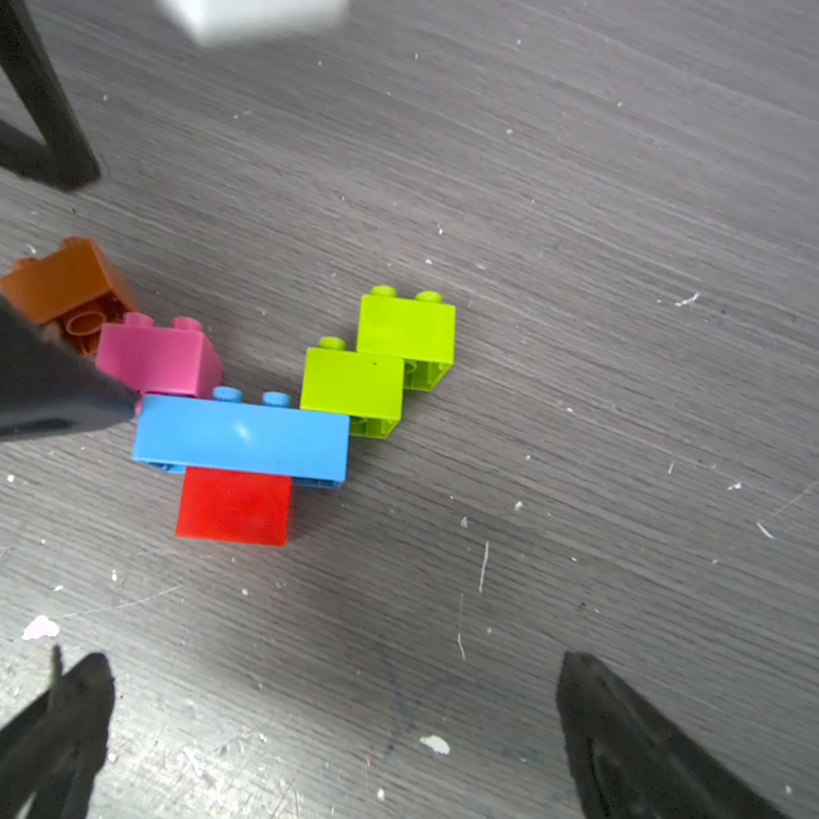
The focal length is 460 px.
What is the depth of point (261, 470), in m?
0.13
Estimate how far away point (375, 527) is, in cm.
16.2
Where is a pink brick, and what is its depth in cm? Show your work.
Pixel: (161, 360)
Opposite edges: (156, 394), (163, 327)
Size in pixels = sqrt((163 - 156)^2 + (394 - 327)^2) = 67 px
Real size: about 1.9 cm
Distance = focal length * real size / size in pixels = 460 * 1.9 / 67 = 13.0 cm
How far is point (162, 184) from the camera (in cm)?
18.7
